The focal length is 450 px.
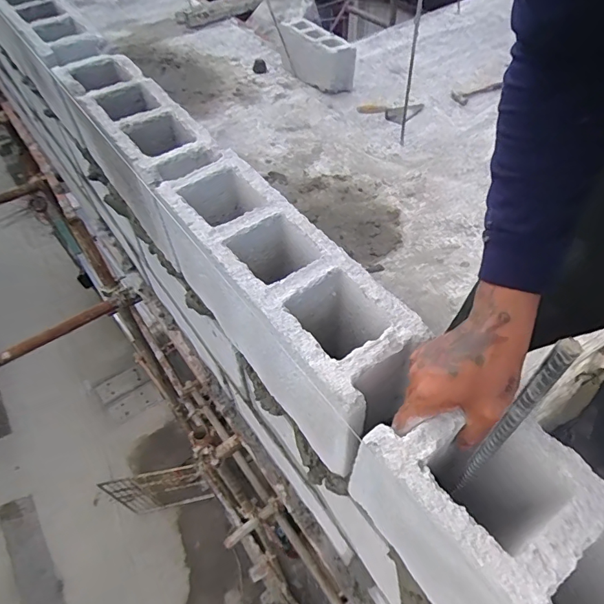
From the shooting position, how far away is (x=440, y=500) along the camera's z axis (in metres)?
0.314

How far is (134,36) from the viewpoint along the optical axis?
2.082 m

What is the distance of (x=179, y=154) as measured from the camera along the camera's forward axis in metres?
0.595

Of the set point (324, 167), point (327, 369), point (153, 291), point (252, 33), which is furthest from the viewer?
point (252, 33)

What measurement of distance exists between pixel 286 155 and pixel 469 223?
2.174 feet

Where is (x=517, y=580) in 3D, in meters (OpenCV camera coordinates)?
(0.140, 0.181, 0.285)

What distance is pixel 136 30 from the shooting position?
2.086 metres

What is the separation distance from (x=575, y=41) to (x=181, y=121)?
0.511 meters

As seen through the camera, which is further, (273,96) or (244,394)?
(273,96)

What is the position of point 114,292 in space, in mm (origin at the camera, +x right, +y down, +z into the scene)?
(-674, -34, 1629)

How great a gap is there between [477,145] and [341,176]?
511mm

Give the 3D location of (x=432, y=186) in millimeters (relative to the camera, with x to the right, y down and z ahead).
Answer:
(425, -376, 1440)

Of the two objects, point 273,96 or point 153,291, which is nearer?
point 153,291

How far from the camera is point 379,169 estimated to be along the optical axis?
4.955 feet

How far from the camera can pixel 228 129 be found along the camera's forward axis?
1635mm

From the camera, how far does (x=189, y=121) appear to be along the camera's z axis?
2.079 ft

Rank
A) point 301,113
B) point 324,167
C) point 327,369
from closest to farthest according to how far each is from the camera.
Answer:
point 327,369 → point 324,167 → point 301,113

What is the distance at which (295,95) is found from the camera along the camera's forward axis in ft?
5.859

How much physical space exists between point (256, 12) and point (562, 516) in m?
2.463

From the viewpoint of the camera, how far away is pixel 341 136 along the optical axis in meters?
1.615

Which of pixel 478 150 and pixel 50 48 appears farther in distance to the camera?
pixel 478 150

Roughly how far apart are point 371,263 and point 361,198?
0.285 m

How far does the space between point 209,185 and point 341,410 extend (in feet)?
1.101
